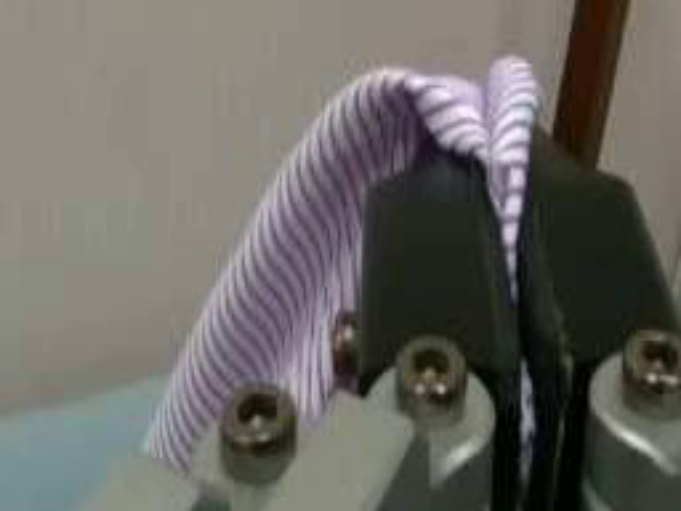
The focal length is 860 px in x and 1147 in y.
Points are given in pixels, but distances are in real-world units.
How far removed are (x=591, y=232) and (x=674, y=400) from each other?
2.5 centimetres

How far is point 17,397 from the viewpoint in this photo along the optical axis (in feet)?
2.423

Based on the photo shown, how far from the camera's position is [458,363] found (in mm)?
93

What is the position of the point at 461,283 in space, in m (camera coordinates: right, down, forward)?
(0.015, 0.002, 0.106)

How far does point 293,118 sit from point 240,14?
0.098 metres

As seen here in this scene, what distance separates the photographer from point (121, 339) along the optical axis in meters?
0.775

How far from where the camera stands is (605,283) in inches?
4.10

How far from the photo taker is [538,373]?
0.336 ft

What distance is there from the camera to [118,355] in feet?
2.553

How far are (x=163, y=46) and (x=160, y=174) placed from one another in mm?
85

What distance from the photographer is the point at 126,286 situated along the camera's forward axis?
0.759 meters

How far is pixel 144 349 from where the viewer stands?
0.792 meters

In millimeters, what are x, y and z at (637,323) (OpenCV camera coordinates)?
(35, 6, 100)

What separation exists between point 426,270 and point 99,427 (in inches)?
23.26

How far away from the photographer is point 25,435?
0.641 meters

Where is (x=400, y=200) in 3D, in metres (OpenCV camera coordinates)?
(0.009, -0.006, 0.119)
